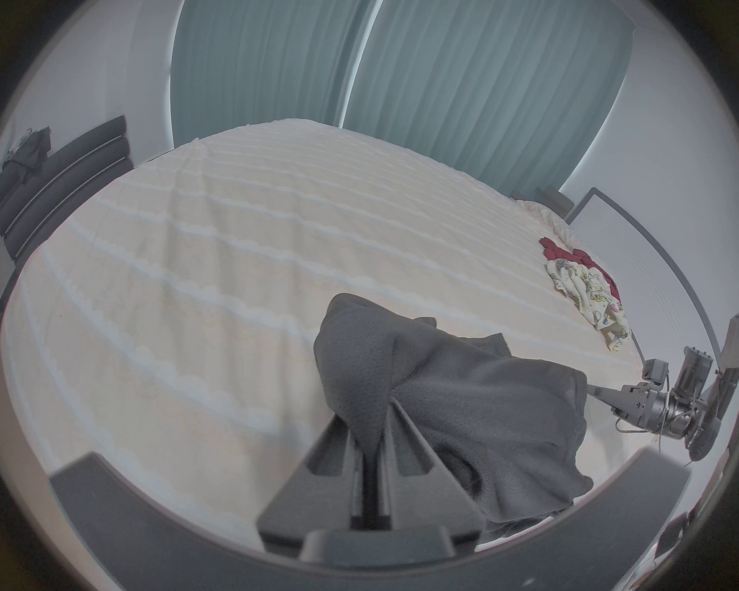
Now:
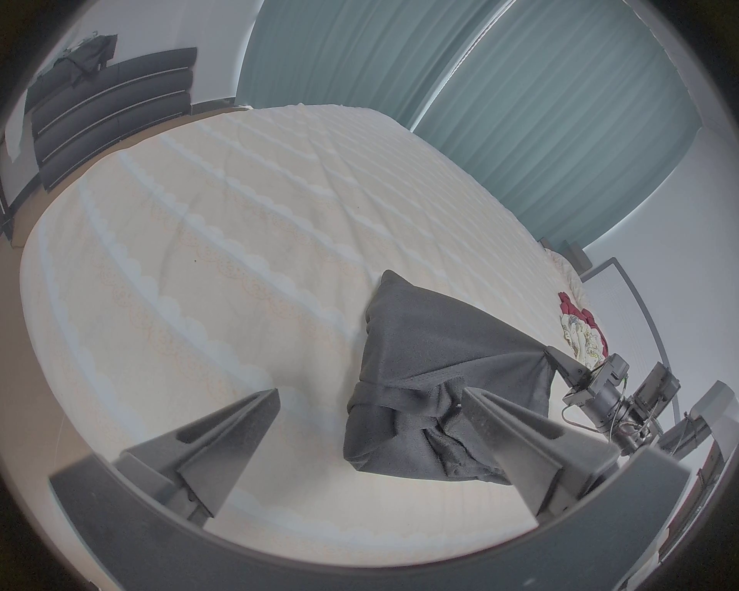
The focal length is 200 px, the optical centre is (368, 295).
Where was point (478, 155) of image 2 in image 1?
[415, 127]
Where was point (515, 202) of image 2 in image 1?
[471, 163]
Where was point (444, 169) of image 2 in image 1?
[365, 147]
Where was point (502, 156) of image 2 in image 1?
[441, 120]
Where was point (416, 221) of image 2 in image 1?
[275, 207]
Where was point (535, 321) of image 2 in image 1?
[497, 279]
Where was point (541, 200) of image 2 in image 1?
[497, 152]
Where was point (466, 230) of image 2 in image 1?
[370, 196]
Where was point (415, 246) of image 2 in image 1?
[255, 235]
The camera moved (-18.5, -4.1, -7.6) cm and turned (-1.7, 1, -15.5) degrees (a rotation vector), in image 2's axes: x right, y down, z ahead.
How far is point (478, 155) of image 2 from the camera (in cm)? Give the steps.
Match in image 1: (415, 127)
Lens distortion: too large to triangulate
Estimated depth ≈ 111.8 cm
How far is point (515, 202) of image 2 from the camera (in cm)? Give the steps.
Match in image 1: (471, 163)
Lens distortion: too large to triangulate
Estimated depth ≈ 125.8 cm
